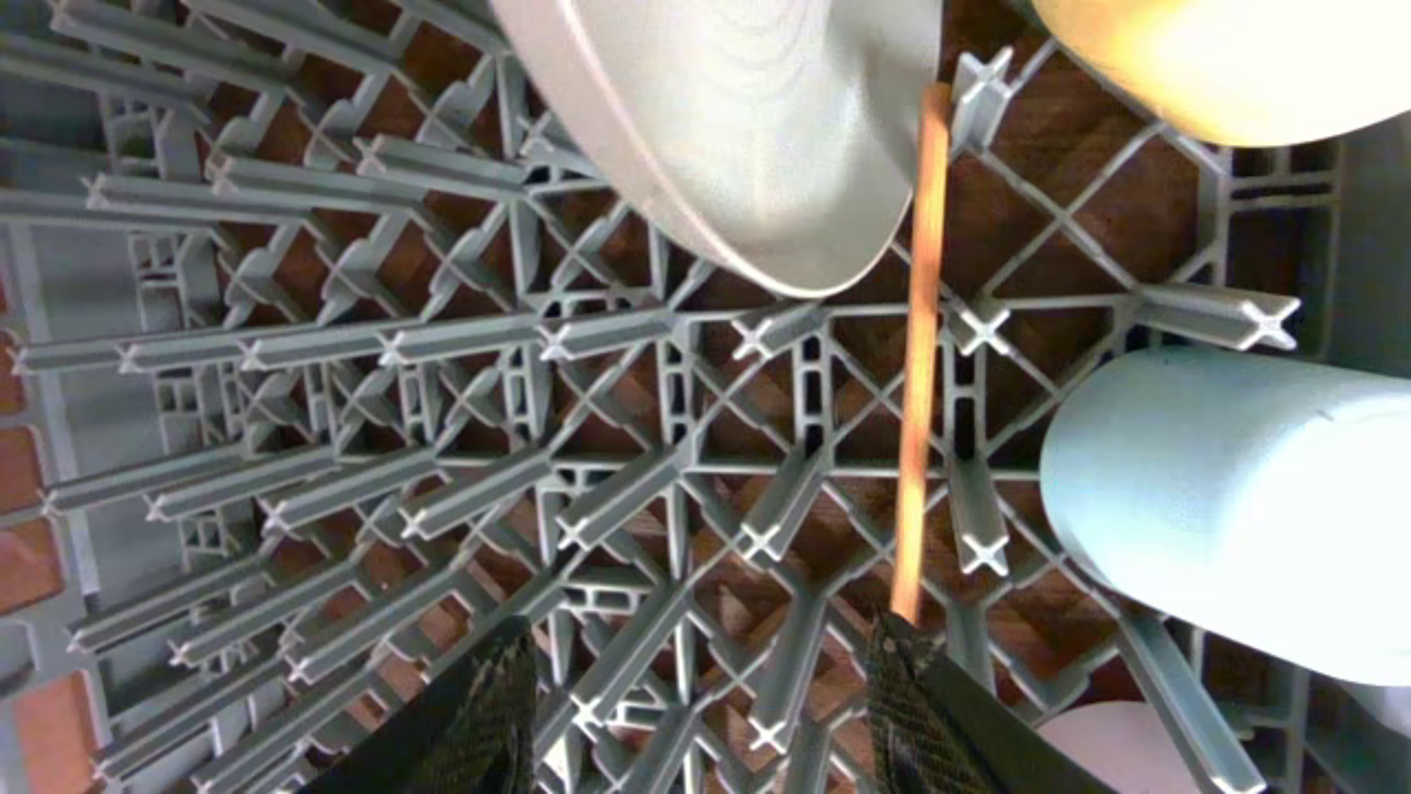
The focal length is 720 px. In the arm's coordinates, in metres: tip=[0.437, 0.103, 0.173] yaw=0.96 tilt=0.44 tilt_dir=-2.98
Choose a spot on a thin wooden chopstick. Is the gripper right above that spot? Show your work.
Thin wooden chopstick: pixel (933, 151)
Going straight down, the gripper lands at: (848, 432)
Gap right in the picture ≈ 0.024 m
Gap up in the picture ≈ 0.085 m
Picture right, in the arm's axes = (cos(yaw), sin(yaw)) = (cos(0.96), sin(0.96)) = (0.574, 0.819)
Picture up, in the arm's axes = (-sin(yaw), cos(yaw)) = (-0.819, 0.574)
Move = gap right × picture right + gap up × picture up = 0.024 × (0.574, 0.819) + 0.085 × (-0.819, 0.574) = (-0.056, 0.068) m
New position = tip + move = (0.437, 0.103) + (-0.056, 0.068) = (0.381, 0.171) m
Distance to move = √((-0.056)² + 0.068²) = 0.088 m
Lined up (within 0.02 m)? 0.088 ≥ 0.02, so no
